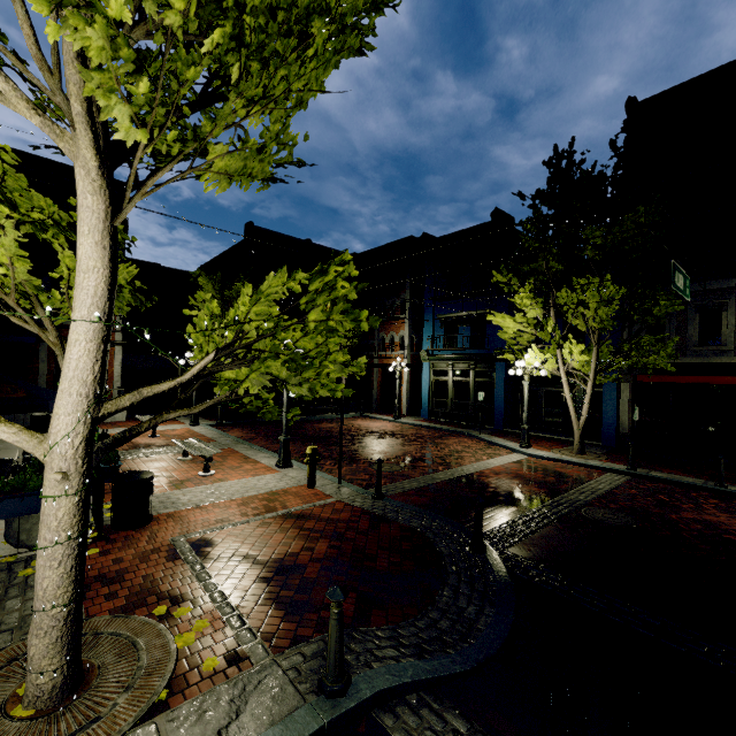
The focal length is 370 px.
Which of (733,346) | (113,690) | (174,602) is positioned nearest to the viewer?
(113,690)

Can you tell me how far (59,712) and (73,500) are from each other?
5.63 feet

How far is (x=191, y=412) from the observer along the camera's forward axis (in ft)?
11.5

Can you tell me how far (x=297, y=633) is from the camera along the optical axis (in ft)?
13.0

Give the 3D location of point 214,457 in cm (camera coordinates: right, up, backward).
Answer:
(-478, -278, -1146)

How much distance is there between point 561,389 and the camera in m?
18.0

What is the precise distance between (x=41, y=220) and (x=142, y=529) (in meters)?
5.16

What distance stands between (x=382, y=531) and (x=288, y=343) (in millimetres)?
4696

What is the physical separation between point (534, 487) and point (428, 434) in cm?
814

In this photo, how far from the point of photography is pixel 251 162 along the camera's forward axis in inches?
137

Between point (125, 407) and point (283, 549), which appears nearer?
point (125, 407)

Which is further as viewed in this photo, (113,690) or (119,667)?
(119,667)

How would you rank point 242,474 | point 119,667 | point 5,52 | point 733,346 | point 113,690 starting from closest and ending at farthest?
point 5,52, point 113,690, point 119,667, point 242,474, point 733,346

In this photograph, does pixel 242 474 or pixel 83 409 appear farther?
pixel 242 474

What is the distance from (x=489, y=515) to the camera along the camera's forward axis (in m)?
7.71

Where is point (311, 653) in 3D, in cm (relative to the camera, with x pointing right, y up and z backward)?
(-56, -283, -364)

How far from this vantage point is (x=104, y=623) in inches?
155

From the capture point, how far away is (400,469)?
437 inches

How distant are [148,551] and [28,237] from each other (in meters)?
19.7

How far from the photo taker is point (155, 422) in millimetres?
3410

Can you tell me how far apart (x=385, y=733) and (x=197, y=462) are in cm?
928

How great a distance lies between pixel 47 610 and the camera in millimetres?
2896

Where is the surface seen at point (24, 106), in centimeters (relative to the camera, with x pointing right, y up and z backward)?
(-228, 173, -244)
